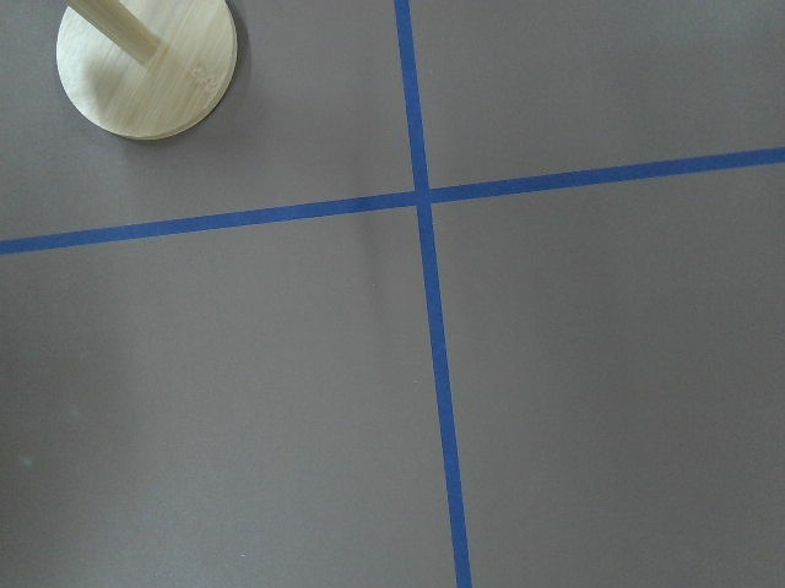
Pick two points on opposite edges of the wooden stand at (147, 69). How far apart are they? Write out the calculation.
True size ≈ 12.7 cm
Opposite edges: (58, 69), (233, 69)
Size in the image = 233 − 58 = 175 px
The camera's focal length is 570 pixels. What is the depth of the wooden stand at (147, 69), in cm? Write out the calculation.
Distance from the camera = focal length × true size / size in the image = 570 × 12.7 / 175 = 41.4 cm
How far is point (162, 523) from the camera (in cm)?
40.5
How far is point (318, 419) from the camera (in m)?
0.396
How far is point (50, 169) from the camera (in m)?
0.411
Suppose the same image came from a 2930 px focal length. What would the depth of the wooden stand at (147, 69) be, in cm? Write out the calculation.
Distance from the camera = focal length × true size / size in the image = 2930 × 12.7 / 175 = 212.6 cm
